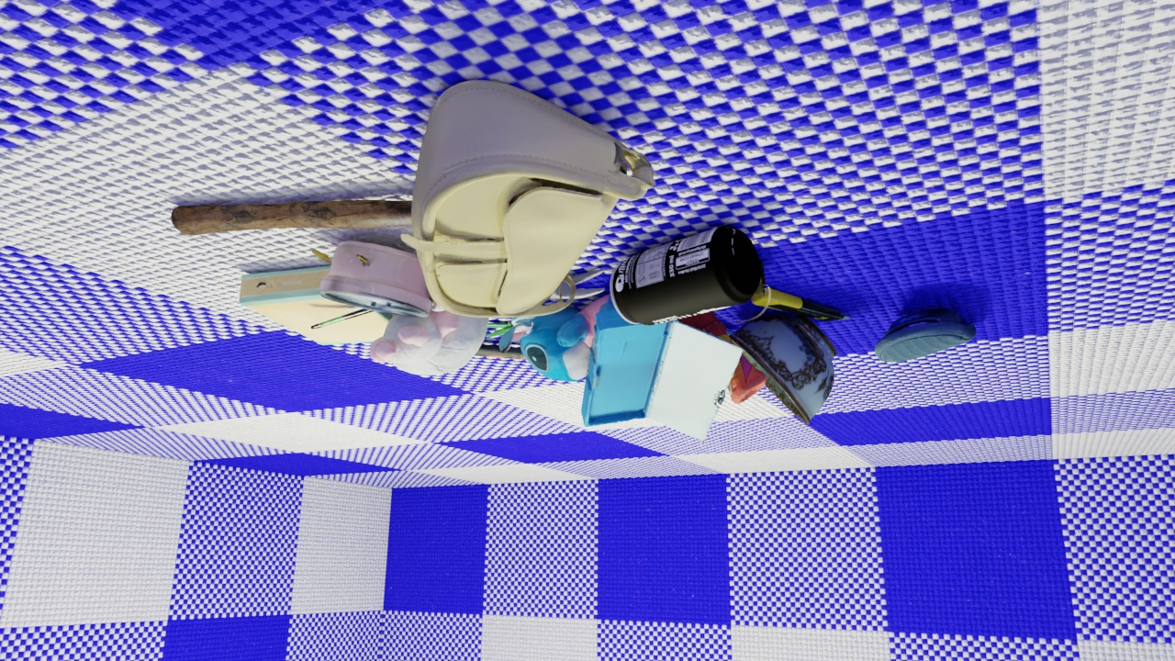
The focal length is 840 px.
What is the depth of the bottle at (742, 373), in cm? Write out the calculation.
Opposite edges: (699, 314), (752, 396)
True span ≈ 12.4 cm
Apparent span = √((752 - 699)² + (396 - 314)²) = 98 px
Depth = focal length × true span / apparent span = 840 × 12.4 / 98 = 106.3 cm
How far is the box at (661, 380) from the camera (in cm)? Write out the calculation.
Opposite edges: (587, 378), (731, 378)
True span ≈ 17.9 cm
Apparent span = 731 - 587 = 144 px
Depth = focal length × true span / apparent span = 840 × 17.9 / 144 = 104.4 cm
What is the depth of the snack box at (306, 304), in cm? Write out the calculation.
Opposite edges: (245, 274), (377, 339)
True span ≈ 18.5 cm
Apparent span = √((377 - 245)² + (339 - 274)²) = 147 px
Depth = focal length × true span / apparent span = 840 × 18.5 / 147 = 105.7 cm
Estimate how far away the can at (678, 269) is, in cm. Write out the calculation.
Opposite edges: (611, 298), (759, 257)
True span ≈ 16.1 cm
Apparent span = √((759 - 611)² + (298 - 257)²) = 154 px
Depth = focal length × true span / apparent span = 840 × 16.1 / 154 = 87.8 cm
